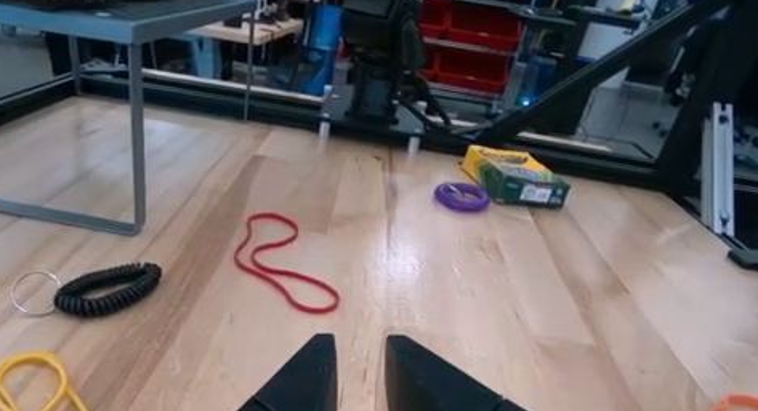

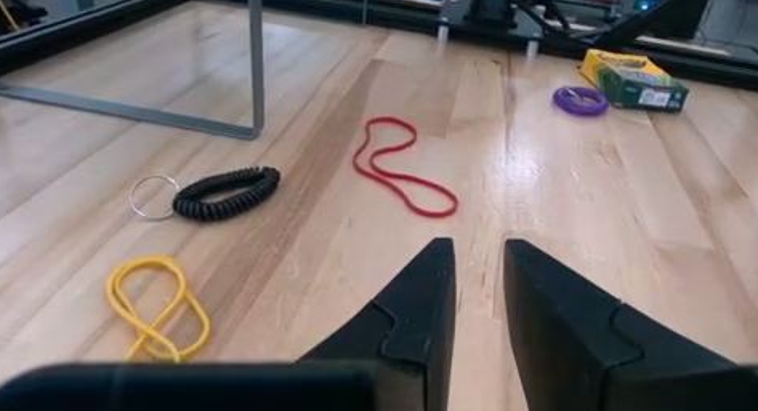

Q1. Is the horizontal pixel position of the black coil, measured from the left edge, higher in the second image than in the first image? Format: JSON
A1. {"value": "yes"}

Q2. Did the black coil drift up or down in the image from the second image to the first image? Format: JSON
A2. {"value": "down"}

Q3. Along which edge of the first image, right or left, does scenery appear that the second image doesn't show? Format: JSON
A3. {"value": "right"}

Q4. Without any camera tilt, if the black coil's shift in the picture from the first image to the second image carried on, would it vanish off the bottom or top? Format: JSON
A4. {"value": "top"}

